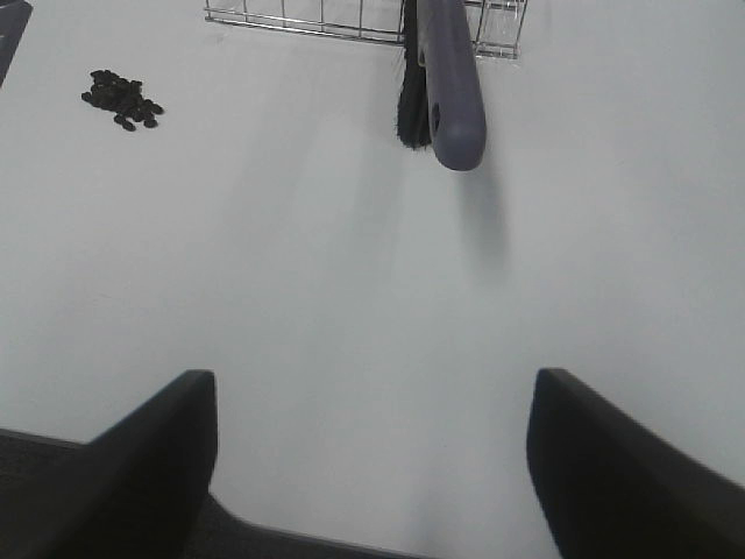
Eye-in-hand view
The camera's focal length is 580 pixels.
how much further does the gripper need to advance to be level with the brush handle near x=446, y=49
(Unit: millimeters)
Answer: ~250 millimetres.
What would it take, sideways and vertically, for the arm to point at the brush handle near x=446, y=49? (Unit: millimeters)
Answer: Right: 47 millimetres, up: 65 millimetres.
